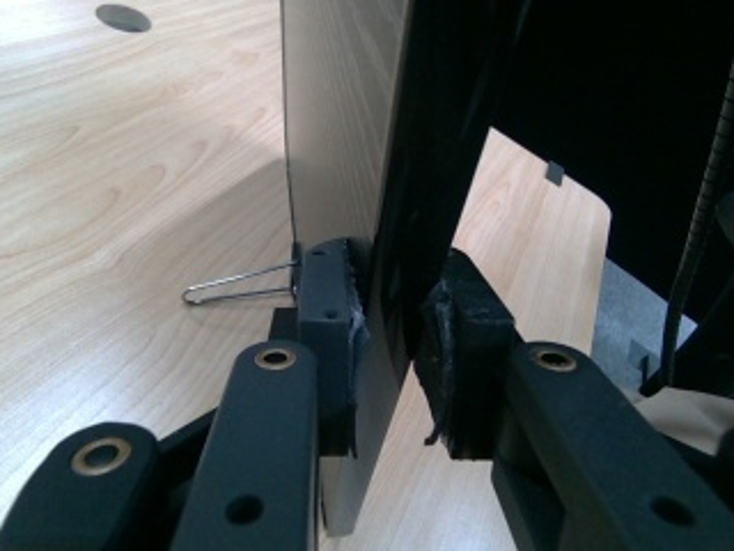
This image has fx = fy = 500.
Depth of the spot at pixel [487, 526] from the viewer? 11.1 inches.
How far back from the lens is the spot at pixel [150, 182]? The camera is 13.3 inches from the spot at pixel [150, 182].
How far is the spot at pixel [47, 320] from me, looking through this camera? About 9.8 inches.
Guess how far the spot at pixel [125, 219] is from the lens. It's roughly 12.1 inches from the lens.
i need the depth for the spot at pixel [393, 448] It's 11.3 inches away.
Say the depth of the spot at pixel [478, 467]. About 12.0 inches from the camera.
